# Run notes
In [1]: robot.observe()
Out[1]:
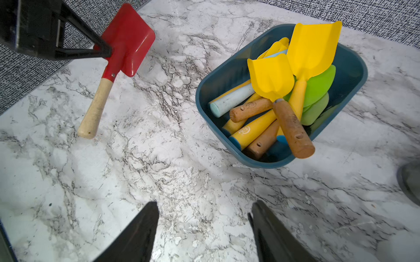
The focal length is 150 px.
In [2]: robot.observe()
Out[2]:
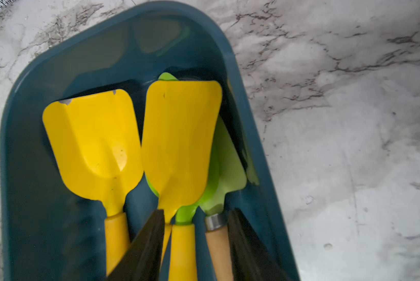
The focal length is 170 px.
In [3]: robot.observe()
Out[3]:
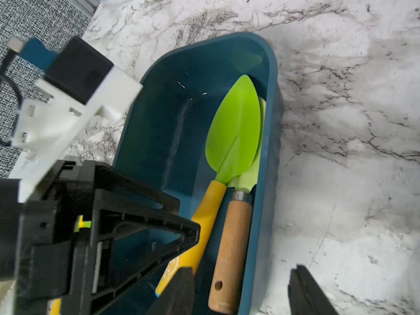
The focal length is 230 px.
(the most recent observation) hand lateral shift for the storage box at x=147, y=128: 10.6 cm left.
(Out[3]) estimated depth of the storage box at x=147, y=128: 26.1 cm.
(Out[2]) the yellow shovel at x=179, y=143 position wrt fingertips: 1.2 cm left; 2.3 cm up; 3.6 cm forward.
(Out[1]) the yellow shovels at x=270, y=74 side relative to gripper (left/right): Right.
